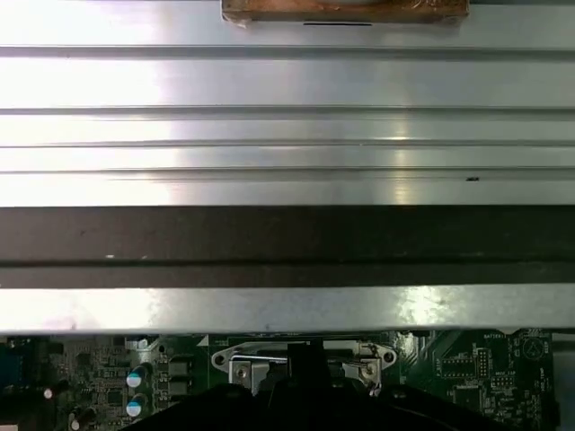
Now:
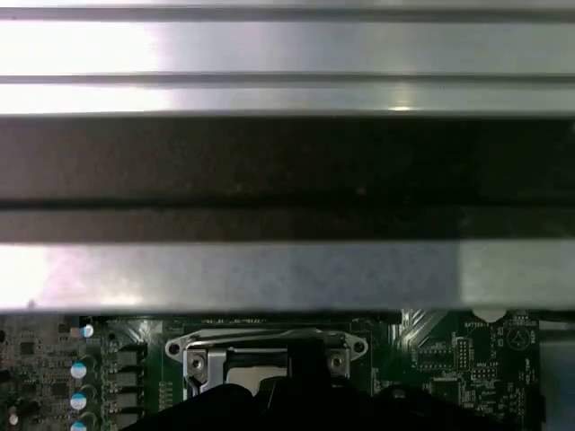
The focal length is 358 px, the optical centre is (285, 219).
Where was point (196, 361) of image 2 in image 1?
[241, 371]
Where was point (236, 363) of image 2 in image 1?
[277, 373]
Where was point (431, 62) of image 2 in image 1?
[449, 95]
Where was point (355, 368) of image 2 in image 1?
[385, 376]
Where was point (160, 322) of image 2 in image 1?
[207, 335]
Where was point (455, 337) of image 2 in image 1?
[475, 347]
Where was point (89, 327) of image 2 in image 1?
[144, 340]
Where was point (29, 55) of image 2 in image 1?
[82, 88]
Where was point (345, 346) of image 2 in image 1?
[376, 356]
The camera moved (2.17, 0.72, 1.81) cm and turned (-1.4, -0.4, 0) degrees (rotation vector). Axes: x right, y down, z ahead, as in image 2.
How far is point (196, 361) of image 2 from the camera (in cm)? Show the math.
Same point in image 1: (241, 371)
Lens distortion: small
With the camera's turn undone = (241, 371) rotated by (1.4, 0.4, 0) degrees = (244, 361)
Parallax in x = 244 - 196 = 48 px
Pixels from centre = 244 - 285 = -41 px
Depth = (focal length * move right - pixels from centre * move ahead) / parallax = (358 * 2.17 - (-41) * 1.81) / 48 = (776.86 - (-74.21)) / 48 = 851.07 / 48 = 17.7 cm
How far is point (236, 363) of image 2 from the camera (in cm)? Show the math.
Same point in image 1: (277, 373)
Lens distortion: small
With the camera's turn undone = (277, 373) rotated by (1.4, 0.4, 0) degrees = (280, 363)
Parallax in x = 280 - 236 = 44 px
Pixels from centre = 280 - 285 = -5 px
Depth = (focal length * move right - pixels from centre * move ahead) / parallax = (358 * 2.17 - (-5) * 1.81) / 44 = (776.86 - (-9.05)) / 44 = 785.91 / 44 = 17.9 cm
